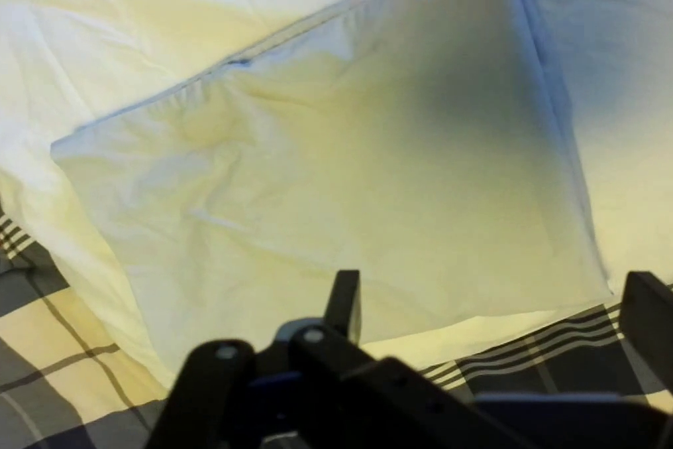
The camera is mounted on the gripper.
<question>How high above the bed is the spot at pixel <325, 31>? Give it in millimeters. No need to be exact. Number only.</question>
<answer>89</answer>
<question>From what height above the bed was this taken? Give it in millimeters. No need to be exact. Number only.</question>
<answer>410</answer>
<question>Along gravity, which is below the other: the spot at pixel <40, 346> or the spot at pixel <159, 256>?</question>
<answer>spot at pixel <40, 346></answer>
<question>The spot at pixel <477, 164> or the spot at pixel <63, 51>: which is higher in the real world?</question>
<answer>spot at pixel <477, 164></answer>
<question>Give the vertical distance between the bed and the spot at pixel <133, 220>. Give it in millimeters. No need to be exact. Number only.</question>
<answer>74</answer>
